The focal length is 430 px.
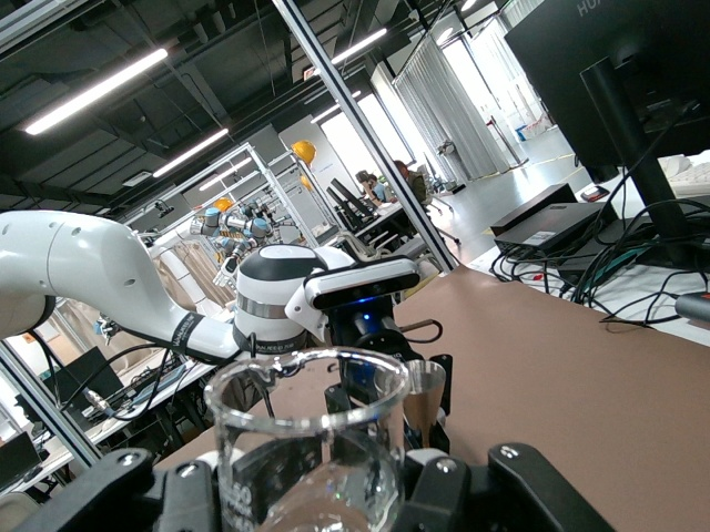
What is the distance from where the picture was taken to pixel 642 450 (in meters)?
0.41

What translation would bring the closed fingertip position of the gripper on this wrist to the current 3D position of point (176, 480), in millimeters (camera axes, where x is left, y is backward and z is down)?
(34, 58, -7)

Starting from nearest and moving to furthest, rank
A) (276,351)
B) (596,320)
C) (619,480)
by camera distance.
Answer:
(619,480) → (276,351) → (596,320)

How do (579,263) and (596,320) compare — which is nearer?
(596,320)

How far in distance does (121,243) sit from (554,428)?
55.4cm

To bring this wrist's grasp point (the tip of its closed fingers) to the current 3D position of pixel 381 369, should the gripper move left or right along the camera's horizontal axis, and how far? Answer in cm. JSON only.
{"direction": "right", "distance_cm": 1.8}

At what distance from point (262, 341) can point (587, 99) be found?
690 mm

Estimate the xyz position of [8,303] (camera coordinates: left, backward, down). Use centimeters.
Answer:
(44.1, -53.6, 4.5)

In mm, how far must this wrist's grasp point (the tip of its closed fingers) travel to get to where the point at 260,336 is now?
332

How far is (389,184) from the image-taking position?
3.946 feet

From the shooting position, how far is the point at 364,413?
102mm

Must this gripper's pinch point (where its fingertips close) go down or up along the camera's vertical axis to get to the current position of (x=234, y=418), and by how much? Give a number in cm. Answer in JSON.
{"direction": "up", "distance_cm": 2.5}

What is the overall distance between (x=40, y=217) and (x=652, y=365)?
74.2cm

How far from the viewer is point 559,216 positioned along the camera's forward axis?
3.284 feet

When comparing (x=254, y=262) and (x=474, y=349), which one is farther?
(x=474, y=349)

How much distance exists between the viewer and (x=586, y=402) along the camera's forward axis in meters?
0.51

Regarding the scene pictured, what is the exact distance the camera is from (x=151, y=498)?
0.10 m

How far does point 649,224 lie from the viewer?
2.390 ft

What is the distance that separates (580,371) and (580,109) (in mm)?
499

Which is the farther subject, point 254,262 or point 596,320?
point 596,320

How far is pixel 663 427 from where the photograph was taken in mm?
420

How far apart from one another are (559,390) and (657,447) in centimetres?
14.8

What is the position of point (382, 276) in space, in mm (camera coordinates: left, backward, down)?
(-22, -385, 8)

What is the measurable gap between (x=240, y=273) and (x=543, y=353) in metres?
0.46

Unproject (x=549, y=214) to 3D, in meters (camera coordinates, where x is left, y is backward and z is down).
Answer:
(-0.477, -1.061, -0.133)

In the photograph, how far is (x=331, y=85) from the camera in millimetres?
1135

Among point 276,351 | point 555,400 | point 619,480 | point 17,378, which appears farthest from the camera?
point 17,378
